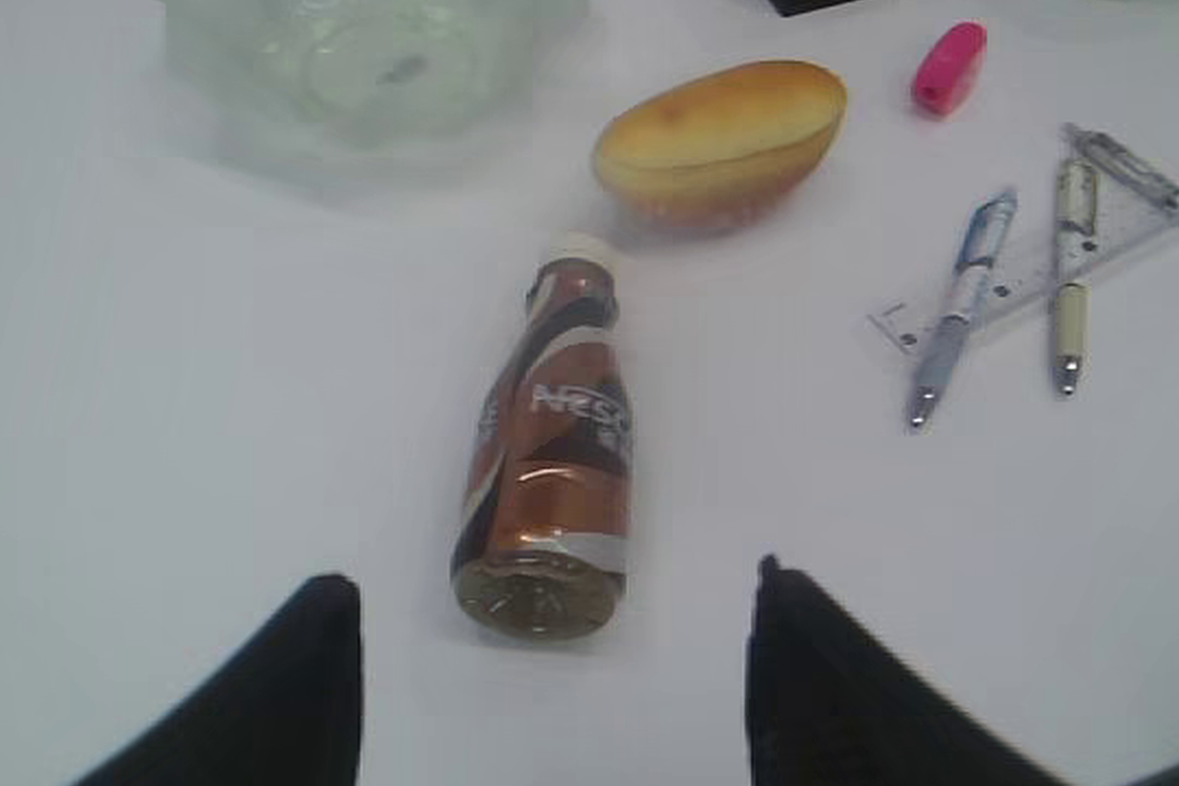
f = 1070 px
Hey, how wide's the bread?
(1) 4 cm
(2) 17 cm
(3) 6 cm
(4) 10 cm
3
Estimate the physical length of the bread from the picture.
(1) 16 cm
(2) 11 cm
2
